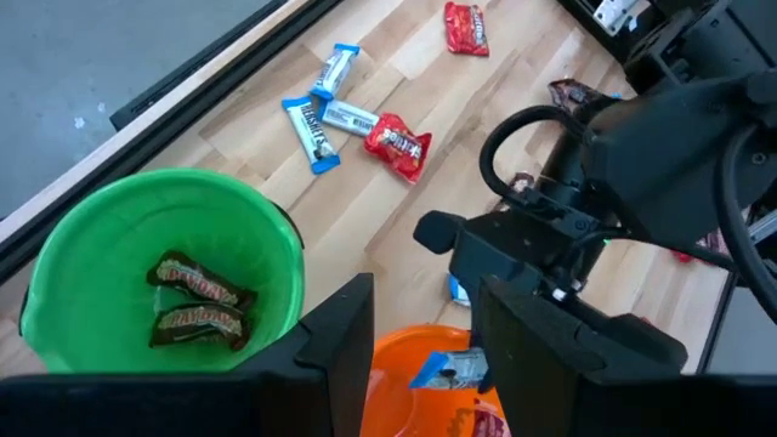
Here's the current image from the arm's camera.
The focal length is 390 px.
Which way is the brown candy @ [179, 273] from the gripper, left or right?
I'm going with left.
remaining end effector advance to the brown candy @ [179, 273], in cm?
22.4 centimeters along the approach axis.
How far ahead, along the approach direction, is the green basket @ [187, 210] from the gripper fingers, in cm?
Around 21.2 centimeters forward.
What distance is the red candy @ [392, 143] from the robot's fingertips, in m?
approx 0.383 meters
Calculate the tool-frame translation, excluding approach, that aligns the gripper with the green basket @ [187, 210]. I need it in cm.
Shift 18.1 centimeters to the left and 4.6 centimeters down.
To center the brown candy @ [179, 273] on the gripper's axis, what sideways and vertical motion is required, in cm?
To center the brown candy @ [179, 273] on the tool axis, the gripper moves 20.7 centimeters to the left and 11.1 centimeters down.
